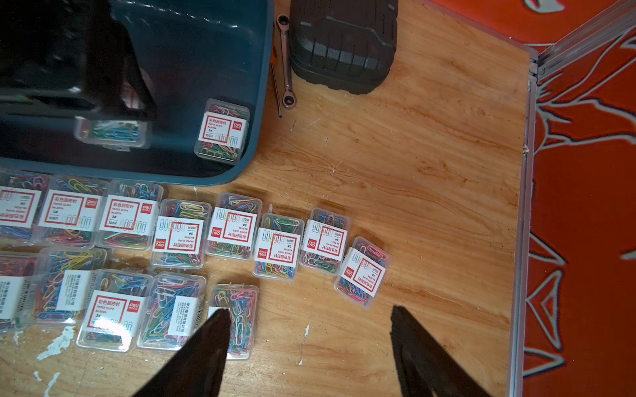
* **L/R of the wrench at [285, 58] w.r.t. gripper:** left
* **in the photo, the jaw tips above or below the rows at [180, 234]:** below
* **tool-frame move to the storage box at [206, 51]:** left: 148 mm, up: 115 mm, forward: 292 mm
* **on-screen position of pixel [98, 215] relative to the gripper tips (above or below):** above
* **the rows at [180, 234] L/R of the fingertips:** left
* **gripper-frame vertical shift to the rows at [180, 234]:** down: 58 mm
